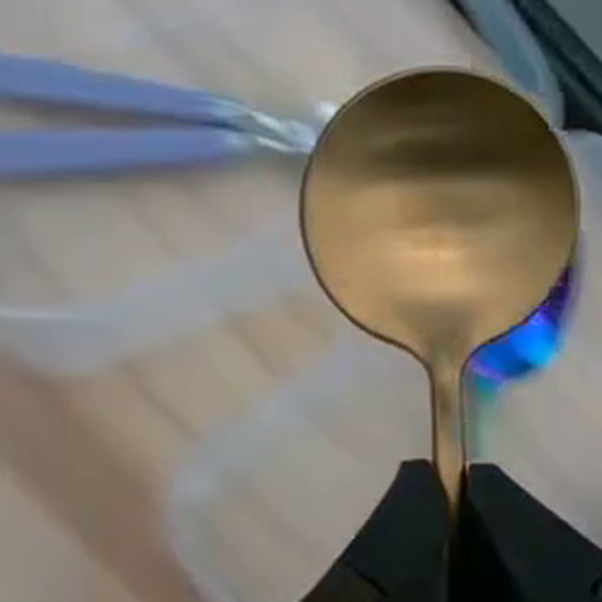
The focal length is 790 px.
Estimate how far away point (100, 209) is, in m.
0.279
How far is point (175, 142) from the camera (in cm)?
28.4
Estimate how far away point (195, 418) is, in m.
0.267
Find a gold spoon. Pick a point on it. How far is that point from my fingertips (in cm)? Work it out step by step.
Where the fingertips would meet: at (465, 493), depth ≈ 10.9 cm
Gold spoon: at (438, 185), depth ≈ 11.3 cm
Ahead = object depth - fingertip depth = 11.3 - 10.9 = 0.4 cm
Right of the fingertips ≈ -0.3 cm
Down from the fingertips ≈ -4.3 cm
Distance = √(ahead² + right² + down²) = √(0.4² + (-0.3)² + (-4.3)²) = 4.3 cm
